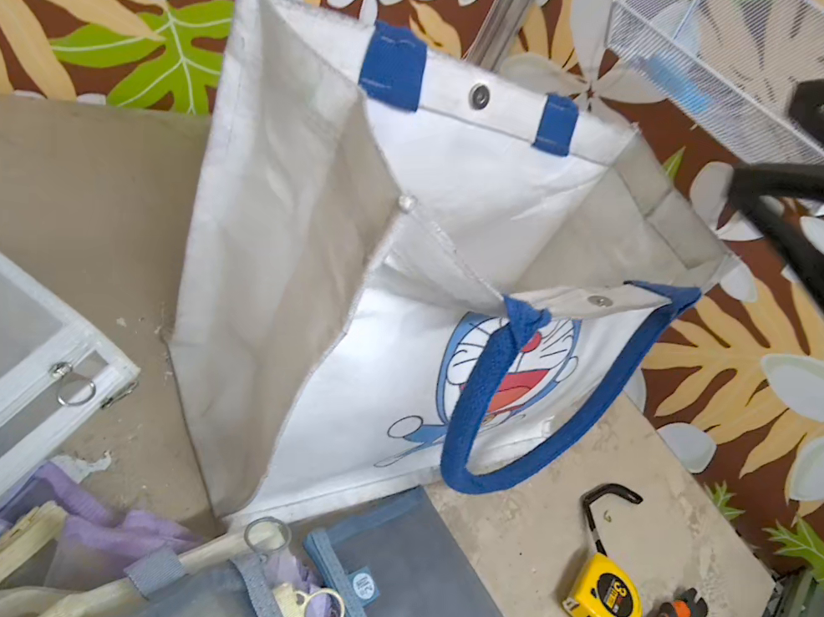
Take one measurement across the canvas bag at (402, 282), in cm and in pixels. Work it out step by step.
Physical size ≈ 29.3 cm
Opposite edges: (189, 240), (659, 334)
Size in pixels = √((659 − 189)² + (334 − 240)²) = 479 px
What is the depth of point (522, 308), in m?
0.247
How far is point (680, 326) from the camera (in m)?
0.700
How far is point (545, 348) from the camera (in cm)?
36.6
